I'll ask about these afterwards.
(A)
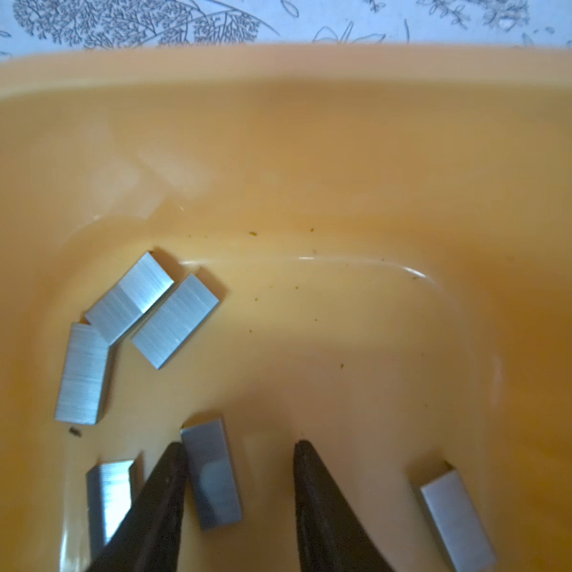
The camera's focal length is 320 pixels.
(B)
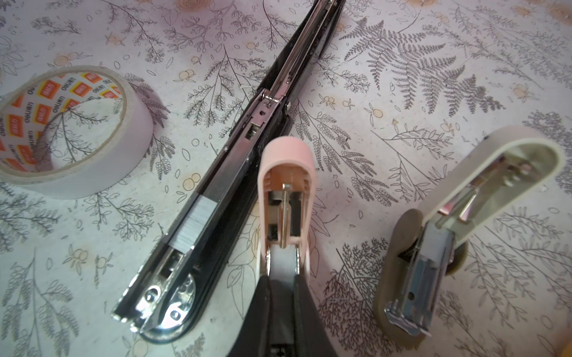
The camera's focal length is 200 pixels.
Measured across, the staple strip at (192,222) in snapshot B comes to 1 cm.
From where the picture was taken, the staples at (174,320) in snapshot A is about 10 cm away.
